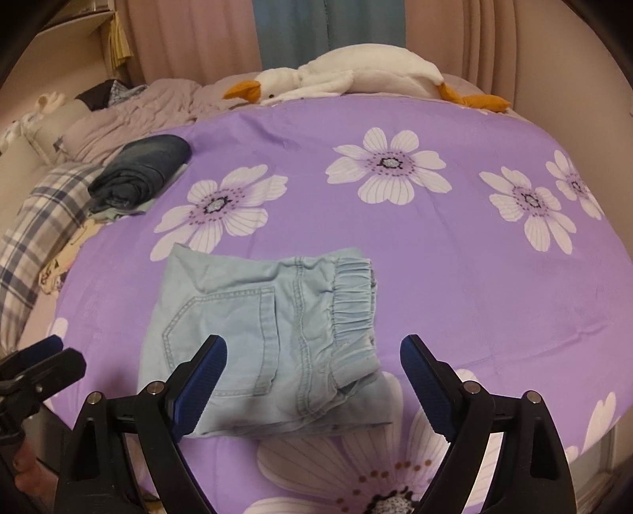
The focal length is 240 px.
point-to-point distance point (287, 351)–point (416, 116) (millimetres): 583
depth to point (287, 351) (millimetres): 201
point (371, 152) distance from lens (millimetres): 447
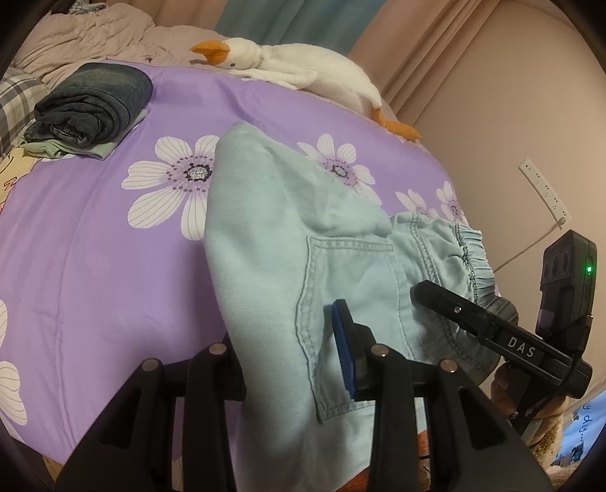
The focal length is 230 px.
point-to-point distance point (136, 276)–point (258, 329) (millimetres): 207
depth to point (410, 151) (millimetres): 761
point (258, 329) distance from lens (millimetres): 83
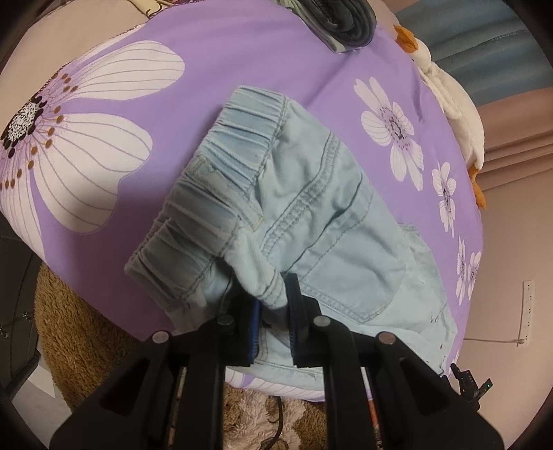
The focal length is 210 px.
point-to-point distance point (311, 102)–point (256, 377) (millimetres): 253
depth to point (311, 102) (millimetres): 191
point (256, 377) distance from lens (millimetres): 129
